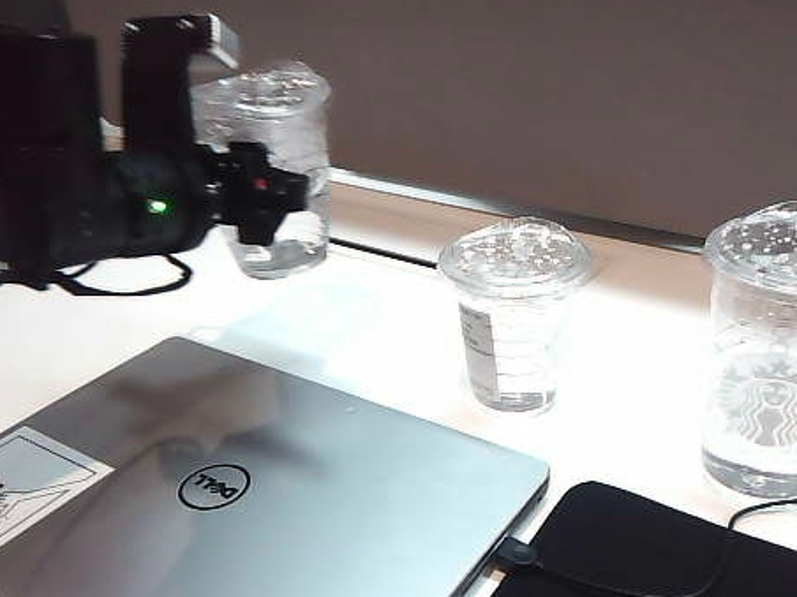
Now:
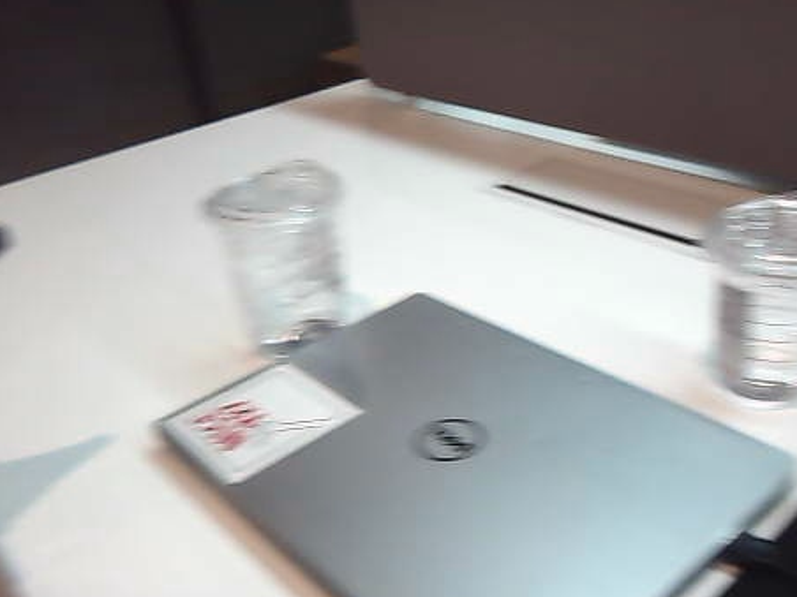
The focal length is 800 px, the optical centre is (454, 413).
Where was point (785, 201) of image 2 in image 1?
[508, 227]
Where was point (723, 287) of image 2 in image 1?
[465, 311]
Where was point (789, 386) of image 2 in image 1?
[538, 396]
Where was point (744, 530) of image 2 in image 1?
[508, 535]
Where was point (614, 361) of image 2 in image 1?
[379, 388]
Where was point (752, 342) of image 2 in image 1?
[498, 359]
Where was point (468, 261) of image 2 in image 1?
[227, 299]
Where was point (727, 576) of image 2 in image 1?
[494, 582]
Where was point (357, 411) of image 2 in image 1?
[108, 469]
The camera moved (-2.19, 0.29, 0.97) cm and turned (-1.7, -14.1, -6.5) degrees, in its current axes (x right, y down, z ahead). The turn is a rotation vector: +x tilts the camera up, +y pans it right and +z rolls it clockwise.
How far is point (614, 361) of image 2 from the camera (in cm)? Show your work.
Same point in image 1: (379, 388)
Lens distortion: small
Corrected for the turn = (379, 388) rotated by (1.7, 14.1, 6.5) degrees = (581, 367)
Shift in x = 581 − 614 = -33 px
Pixels from centre = 581 − 454 = 127 px
Depth = (focal length × move right − pixels from centre × move ahead) ÷ shift = (800 × (-2.19) − 127 × 0.97) ÷ (-33) = (-1752 − 123.19) ÷ (-33) = -1875.19 ÷ (-33) = 56.8 cm
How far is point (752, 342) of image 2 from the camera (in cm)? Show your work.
Same point in image 1: (498, 359)
Lens distortion: small
Corrected for the turn = (498, 359) rotated by (1.7, 14.1, 6.5) degrees = (710, 349)
Shift in x = 710 − 752 = -42 px
Pixels from centre = 710 − 454 = 256 px
Depth = (focal length × move right − pixels from centre × move ahead) ÷ shift = (800 × (-2.19) − 256 × 0.97) ÷ (-42) = (-1752 − 248.32) ÷ (-42) = -2000.32 ÷ (-42) = 47.6 cm
